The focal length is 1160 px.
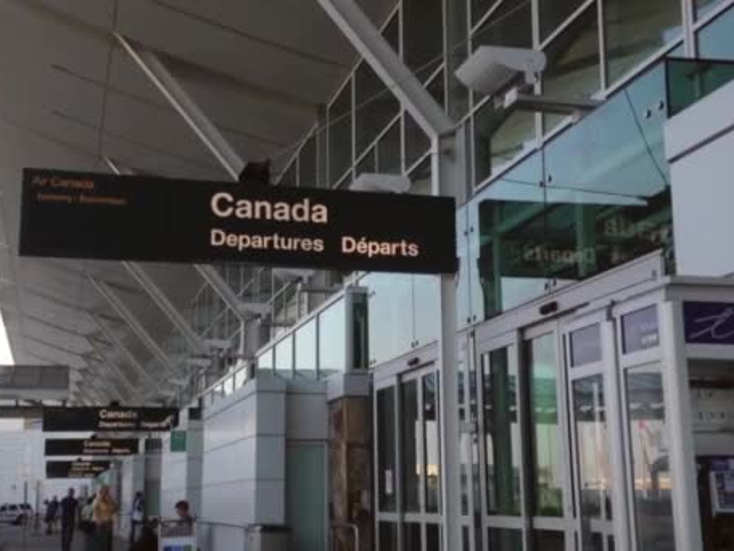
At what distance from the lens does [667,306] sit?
6.38 metres

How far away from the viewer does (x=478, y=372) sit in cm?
1147

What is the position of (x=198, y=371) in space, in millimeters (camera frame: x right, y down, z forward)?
(-5288, 3012, 36364)

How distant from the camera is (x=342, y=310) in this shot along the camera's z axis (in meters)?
18.9

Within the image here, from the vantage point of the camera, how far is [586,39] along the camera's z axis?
11.2 m

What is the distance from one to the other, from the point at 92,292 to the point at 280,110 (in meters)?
23.0

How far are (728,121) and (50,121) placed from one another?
1991 cm

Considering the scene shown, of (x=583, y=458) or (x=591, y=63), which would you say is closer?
(x=583, y=458)

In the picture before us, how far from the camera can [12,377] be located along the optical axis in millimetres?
38627

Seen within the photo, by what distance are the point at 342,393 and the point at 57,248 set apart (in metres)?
8.32

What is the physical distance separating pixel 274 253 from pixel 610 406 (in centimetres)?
336

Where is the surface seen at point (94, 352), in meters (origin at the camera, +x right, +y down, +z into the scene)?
(-13.20, 3.70, 55.78)

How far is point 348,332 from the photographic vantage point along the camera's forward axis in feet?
60.3

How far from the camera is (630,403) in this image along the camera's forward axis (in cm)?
696

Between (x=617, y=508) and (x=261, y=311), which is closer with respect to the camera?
(x=617, y=508)

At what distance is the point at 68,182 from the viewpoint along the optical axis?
9.02m

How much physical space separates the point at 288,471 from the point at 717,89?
11.1 meters

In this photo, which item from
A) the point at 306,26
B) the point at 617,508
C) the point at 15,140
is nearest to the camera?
the point at 617,508

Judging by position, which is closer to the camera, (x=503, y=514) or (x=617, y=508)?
(x=617, y=508)

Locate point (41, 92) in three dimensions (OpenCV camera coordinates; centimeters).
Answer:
(-665, -373, 2349)

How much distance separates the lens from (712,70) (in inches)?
325

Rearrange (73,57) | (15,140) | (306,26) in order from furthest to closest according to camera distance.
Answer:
(15,140)
(73,57)
(306,26)

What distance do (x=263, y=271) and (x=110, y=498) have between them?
23.0 feet
